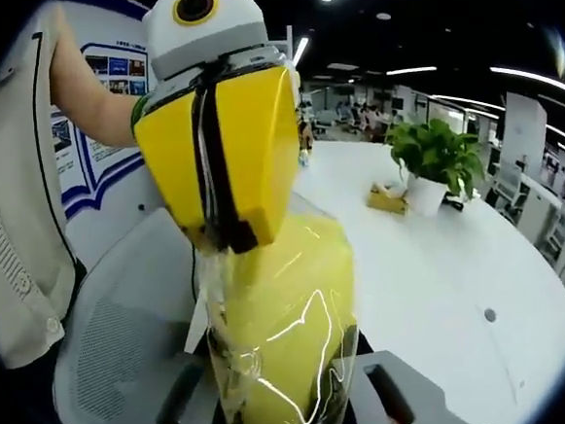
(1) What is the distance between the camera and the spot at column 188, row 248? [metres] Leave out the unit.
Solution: 0.396
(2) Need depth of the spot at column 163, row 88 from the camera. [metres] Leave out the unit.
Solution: 0.087
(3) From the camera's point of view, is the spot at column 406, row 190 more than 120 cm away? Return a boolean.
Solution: false
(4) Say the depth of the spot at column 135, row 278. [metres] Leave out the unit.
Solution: 0.260
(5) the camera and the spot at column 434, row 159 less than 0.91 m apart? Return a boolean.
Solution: true
